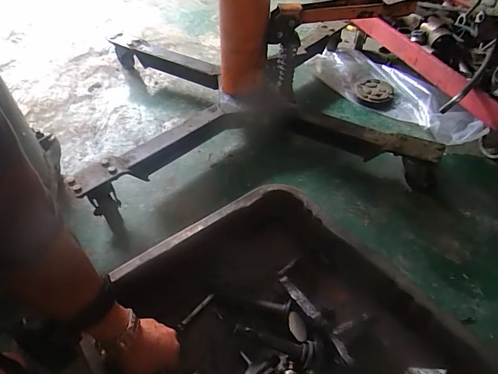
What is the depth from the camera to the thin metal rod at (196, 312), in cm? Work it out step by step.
Edges: (178, 329), (214, 294)
Physical size across the line of sight: about 8.6 cm
Size in the image = sqrt((214 - 178)^2 + (329 - 294)^2) = 50 px
Focal length: about 350 px
Depth = focal length * physical size / size in the image = 350 * 8.6 / 50 = 60.2 cm
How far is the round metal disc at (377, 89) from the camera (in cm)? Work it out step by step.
Edges: (355, 89), (394, 92)
Physical size across the line of sight: about 11.2 cm
Size in the image = sqrt((394 - 355)^2 + (92 - 89)^2) = 39 px
Depth = focal length * physical size / size in the image = 350 * 11.2 / 39 = 100.5 cm
